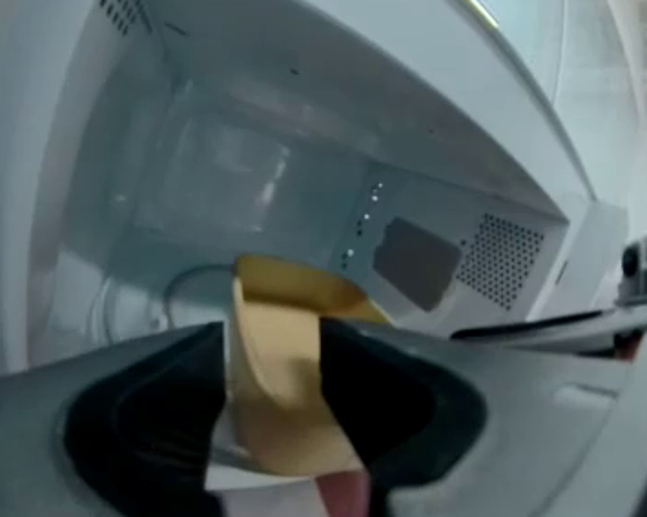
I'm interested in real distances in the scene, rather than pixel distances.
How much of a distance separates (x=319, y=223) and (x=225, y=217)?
0.136m

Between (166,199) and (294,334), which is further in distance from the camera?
(166,199)

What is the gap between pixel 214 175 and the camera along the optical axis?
0.295m

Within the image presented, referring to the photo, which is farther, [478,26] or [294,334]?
[294,334]

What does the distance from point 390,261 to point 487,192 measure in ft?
0.465

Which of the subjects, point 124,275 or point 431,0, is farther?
point 124,275

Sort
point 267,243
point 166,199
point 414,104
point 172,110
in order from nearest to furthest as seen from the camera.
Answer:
point 414,104, point 172,110, point 166,199, point 267,243

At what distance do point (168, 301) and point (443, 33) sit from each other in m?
0.229

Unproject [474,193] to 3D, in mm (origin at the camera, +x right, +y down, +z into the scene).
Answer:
(154, -58, 265)

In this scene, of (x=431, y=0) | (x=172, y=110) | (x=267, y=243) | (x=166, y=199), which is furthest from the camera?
(x=267, y=243)

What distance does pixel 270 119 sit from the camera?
0.290 metres

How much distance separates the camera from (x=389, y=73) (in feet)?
0.258

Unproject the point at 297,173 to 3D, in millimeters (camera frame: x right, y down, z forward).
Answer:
(-31, -109, 345)

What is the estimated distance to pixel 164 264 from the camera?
0.760 feet

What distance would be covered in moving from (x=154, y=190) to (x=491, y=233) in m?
0.350

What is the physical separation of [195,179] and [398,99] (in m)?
0.260

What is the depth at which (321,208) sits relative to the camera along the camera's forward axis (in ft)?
1.261

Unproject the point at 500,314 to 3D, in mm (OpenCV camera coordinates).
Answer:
(152, 53, 233)

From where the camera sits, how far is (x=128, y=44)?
0.061 metres

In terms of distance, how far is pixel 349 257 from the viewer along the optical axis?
0.413m

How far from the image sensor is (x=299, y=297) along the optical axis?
0.721 ft

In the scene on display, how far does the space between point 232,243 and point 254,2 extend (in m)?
0.311

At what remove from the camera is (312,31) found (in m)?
0.064
